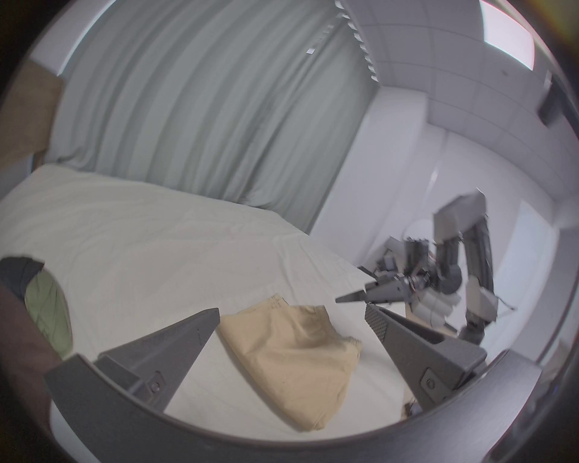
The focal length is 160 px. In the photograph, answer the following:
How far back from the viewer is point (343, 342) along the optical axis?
0.29 m

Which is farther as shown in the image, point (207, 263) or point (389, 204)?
point (389, 204)

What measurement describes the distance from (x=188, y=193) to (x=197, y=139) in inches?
15.06

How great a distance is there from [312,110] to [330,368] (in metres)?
1.78

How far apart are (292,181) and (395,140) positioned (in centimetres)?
157.9

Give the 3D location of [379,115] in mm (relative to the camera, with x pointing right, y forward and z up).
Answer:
(1310, 1743, 1684)

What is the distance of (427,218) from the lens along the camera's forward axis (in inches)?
75.34

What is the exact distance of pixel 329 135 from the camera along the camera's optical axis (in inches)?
62.59

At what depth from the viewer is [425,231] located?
1.94 metres

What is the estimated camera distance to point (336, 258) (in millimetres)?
1096

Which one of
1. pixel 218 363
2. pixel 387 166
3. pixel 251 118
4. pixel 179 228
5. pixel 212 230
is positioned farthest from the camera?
pixel 387 166

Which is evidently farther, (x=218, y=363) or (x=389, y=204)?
(x=389, y=204)

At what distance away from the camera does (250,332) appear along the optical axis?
0.25 metres

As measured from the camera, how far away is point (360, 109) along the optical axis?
1693 mm

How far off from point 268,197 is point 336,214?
106.3 cm

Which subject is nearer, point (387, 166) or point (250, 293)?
point (250, 293)

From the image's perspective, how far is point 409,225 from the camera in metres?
2.03

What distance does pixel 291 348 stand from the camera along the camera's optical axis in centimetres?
26.3

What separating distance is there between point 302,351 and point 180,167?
3.871ft

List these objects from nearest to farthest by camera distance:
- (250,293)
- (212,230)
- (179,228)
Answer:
(250,293)
(179,228)
(212,230)

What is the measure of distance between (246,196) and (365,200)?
1522 millimetres

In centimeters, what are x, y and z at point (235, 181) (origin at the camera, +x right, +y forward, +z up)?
(-43.8, 120.8, 41.3)

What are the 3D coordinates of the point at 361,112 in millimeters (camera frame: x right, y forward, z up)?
(1006, 1727, 1663)
